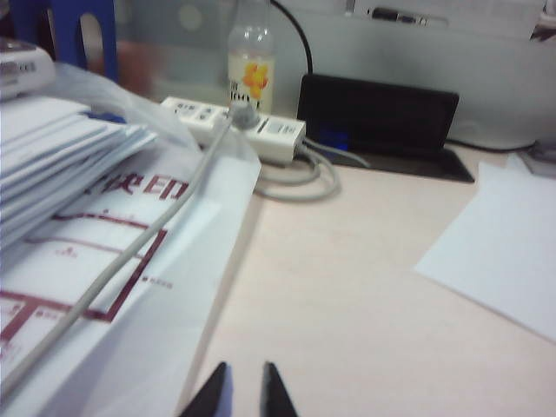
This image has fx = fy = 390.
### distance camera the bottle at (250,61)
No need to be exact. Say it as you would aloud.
Fifty-one centimetres

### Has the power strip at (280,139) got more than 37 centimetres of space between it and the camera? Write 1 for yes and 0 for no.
1

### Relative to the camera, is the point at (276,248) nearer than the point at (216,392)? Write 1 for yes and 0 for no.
0

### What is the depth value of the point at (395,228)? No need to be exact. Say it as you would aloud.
Forty-one centimetres

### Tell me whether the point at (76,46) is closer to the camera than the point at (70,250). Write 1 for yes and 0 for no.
0

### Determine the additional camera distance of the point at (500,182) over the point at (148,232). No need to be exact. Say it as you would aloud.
Twenty-three centimetres

